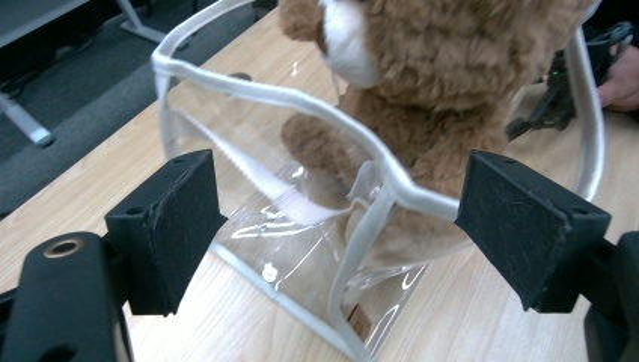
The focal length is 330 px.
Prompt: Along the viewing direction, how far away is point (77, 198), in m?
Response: Looks like 0.401 meters.

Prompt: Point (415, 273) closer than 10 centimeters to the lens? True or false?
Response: False.

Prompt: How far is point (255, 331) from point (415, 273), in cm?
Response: About 15.7 centimeters apart.

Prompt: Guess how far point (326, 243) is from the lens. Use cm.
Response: Close to 33.5 centimeters.

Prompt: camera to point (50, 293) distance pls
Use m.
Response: I'd estimate 0.055 meters.

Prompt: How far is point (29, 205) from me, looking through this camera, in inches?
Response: Maybe 15.7 inches.

